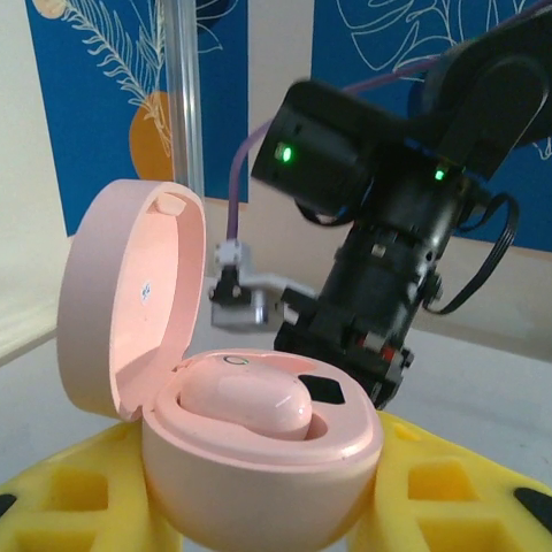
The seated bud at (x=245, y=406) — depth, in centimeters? ~6.6 cm
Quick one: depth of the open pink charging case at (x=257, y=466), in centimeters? ~5.7 cm
